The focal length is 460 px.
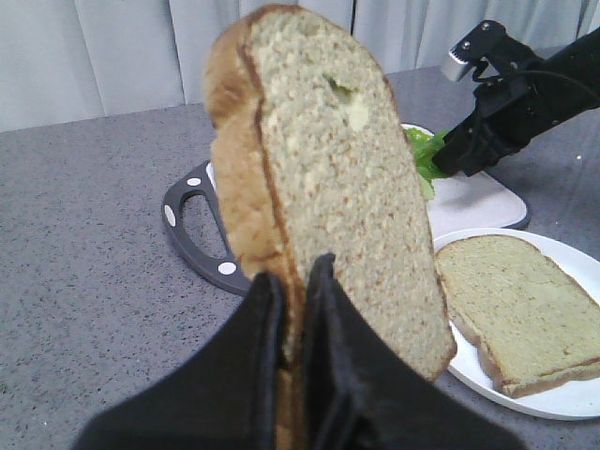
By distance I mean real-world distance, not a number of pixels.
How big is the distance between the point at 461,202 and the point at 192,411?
0.47 meters

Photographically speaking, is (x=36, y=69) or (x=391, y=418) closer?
(x=391, y=418)

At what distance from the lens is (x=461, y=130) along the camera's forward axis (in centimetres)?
47.3

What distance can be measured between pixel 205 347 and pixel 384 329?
0.09m

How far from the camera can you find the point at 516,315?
0.34 m

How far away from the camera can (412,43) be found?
2.669 ft

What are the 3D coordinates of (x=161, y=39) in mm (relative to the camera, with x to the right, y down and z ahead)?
(-193, -228, 641)

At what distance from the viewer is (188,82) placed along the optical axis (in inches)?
27.07

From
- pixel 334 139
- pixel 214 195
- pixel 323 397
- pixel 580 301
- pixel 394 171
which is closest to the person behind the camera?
pixel 323 397

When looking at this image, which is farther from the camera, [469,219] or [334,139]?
[469,219]

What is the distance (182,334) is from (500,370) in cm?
23.0

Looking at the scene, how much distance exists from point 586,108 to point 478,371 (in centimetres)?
23.7

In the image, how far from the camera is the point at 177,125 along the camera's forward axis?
653 mm

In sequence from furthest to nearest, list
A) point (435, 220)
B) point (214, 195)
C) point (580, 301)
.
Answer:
point (214, 195) > point (435, 220) > point (580, 301)

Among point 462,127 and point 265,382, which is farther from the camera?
point 462,127

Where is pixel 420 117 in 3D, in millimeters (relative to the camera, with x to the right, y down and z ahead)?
(175, -127, 676)

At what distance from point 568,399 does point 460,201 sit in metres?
0.23

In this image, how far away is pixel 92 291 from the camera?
0.40 m

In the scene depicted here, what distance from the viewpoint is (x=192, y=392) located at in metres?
0.07

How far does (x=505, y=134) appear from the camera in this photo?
1.445 ft

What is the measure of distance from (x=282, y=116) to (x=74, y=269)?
1.188 ft

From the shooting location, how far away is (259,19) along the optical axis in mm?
128

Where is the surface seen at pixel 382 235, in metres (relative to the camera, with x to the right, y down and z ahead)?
(0.029, 0.011, 0.162)
